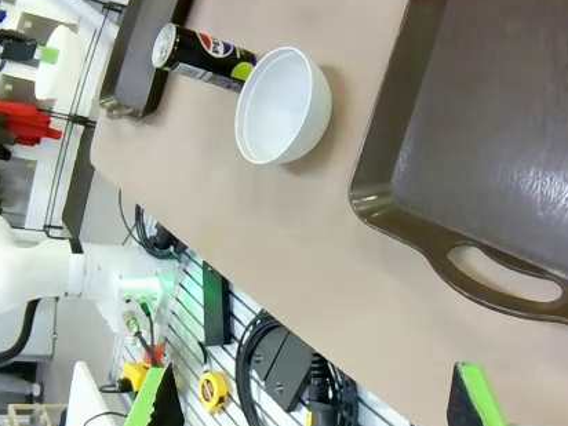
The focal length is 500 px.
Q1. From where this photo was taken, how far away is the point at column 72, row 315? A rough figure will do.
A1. 148 in

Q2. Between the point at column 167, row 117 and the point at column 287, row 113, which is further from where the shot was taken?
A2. the point at column 167, row 117

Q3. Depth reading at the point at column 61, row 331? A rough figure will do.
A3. 158 in

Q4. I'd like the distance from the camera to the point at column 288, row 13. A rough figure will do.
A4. 22 in

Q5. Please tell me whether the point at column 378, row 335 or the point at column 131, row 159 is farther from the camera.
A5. the point at column 131, row 159

